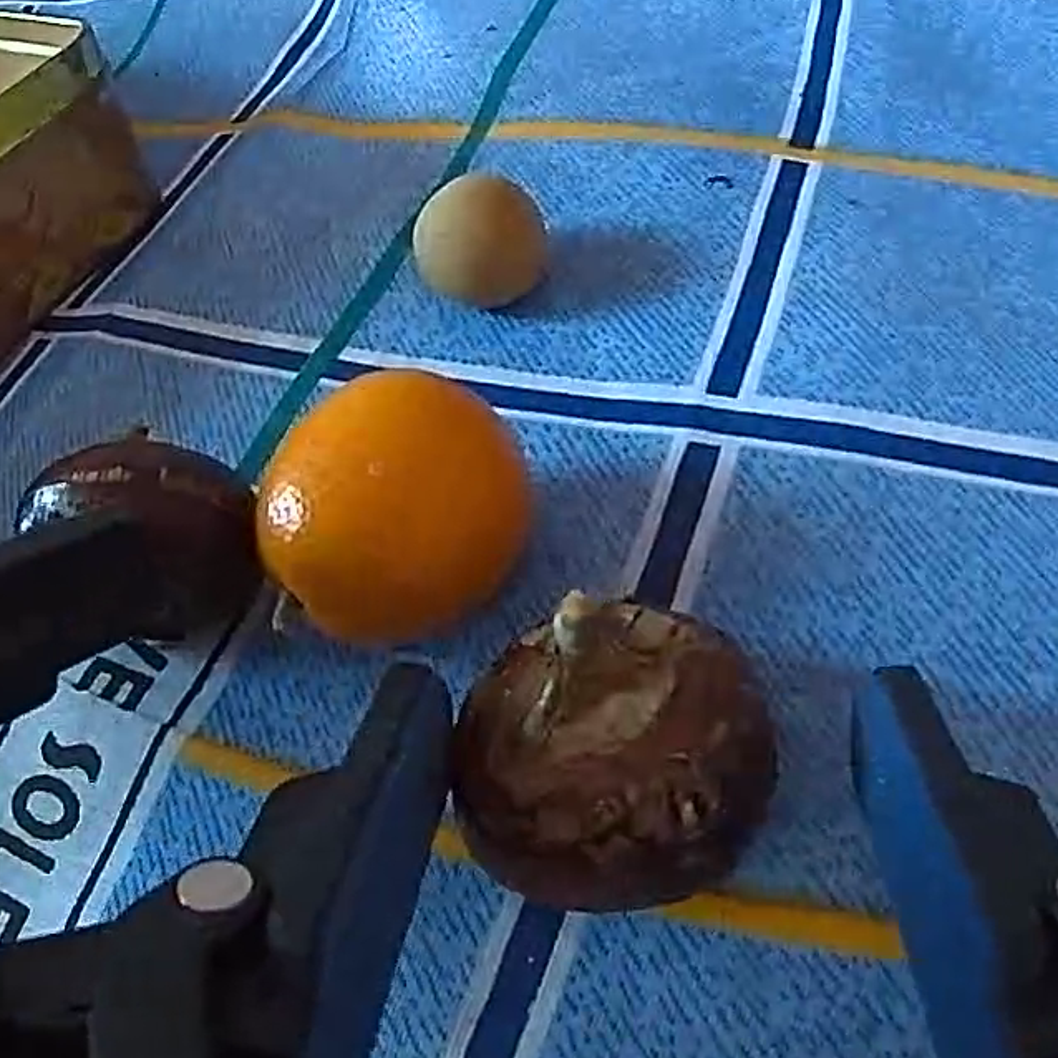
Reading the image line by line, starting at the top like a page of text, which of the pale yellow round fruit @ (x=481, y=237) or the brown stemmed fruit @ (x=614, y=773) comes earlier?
the pale yellow round fruit

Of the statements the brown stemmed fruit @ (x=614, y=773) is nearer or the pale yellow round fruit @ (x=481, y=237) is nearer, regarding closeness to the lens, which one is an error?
the pale yellow round fruit is nearer

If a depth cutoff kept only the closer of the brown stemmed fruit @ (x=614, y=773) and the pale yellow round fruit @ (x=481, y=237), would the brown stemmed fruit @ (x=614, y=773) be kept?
yes

